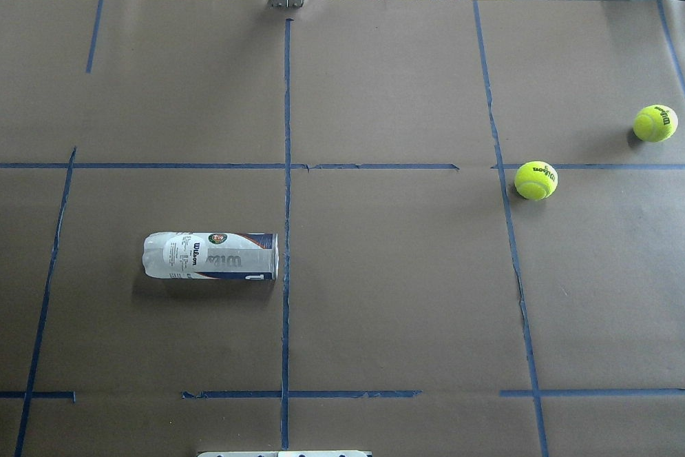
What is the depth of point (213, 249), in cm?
76.4
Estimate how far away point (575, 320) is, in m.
0.800
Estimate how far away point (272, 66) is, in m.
0.977
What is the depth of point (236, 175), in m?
0.891
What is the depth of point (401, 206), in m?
0.866
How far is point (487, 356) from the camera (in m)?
0.783
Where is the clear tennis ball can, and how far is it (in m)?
(166, 254), 0.762 m
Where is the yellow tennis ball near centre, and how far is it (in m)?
(536, 180), 0.824 m
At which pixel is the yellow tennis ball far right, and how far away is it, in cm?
(656, 122), 87.2 cm
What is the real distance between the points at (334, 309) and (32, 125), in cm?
67.5
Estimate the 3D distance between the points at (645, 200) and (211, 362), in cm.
82.4
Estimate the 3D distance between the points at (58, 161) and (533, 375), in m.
0.905
